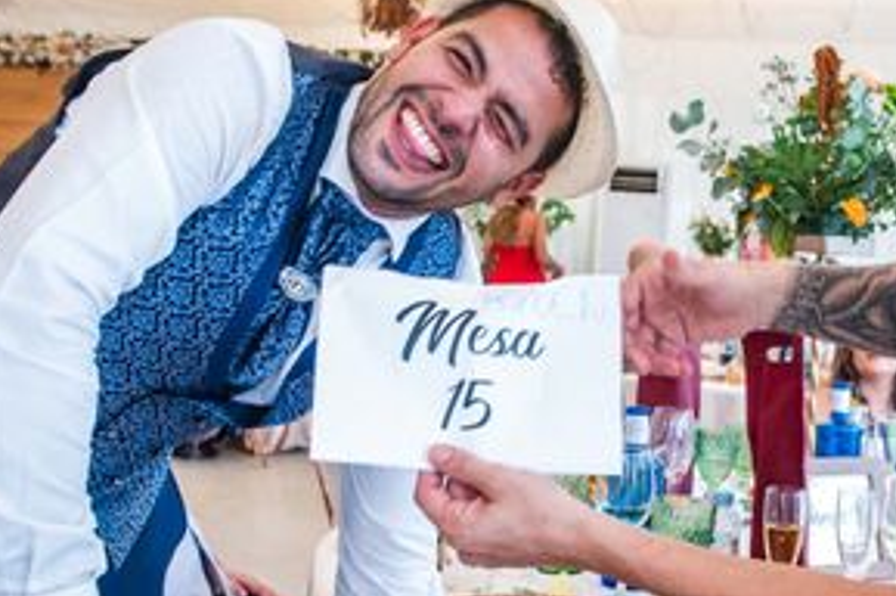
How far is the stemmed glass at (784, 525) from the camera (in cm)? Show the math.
Endpoints: (784, 486), (784, 564)
True span ≈ 11.5 cm
Apparent span = 564 - 486 = 78 px
Focal length ≈ 1460 px
Distance = focal length * true span / apparent span = 1460 * 11.5 / 78 = 215.3 cm
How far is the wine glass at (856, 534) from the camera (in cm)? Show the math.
Endpoints: (854, 486), (854, 574)
True span ≈ 13.8 cm
Apparent span = 574 - 486 = 88 px
Distance = focal length * true span / apparent span = 1460 * 13.8 / 88 = 229.0 cm
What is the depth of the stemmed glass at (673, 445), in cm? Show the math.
Endpoints: (672, 407), (678, 493)
True span ≈ 17.0 cm
Apparent span = sqrt((678 - 672)^2 + (493 - 407)^2) = 86 px
Distance = focal length * true span / apparent span = 1460 * 17.0 / 86 = 288.6 cm
